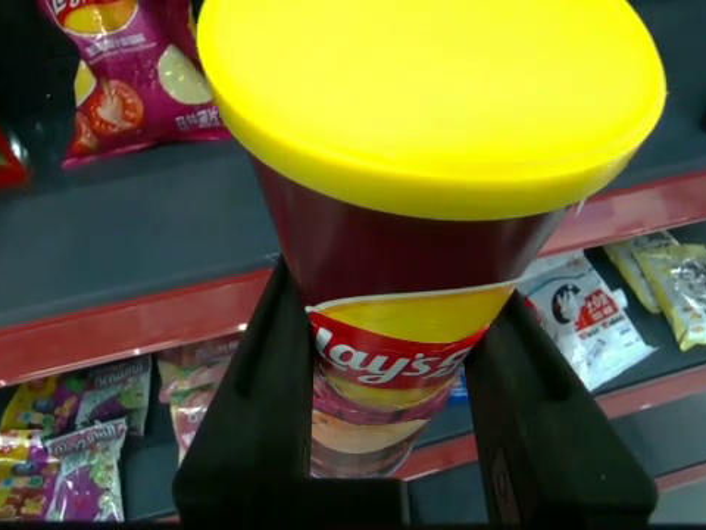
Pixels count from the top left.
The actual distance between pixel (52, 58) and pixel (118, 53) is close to 0.136 metres.
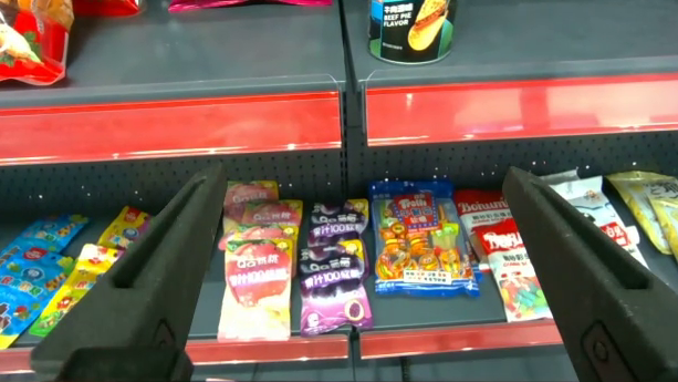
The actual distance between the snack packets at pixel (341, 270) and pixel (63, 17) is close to 0.467 metres.
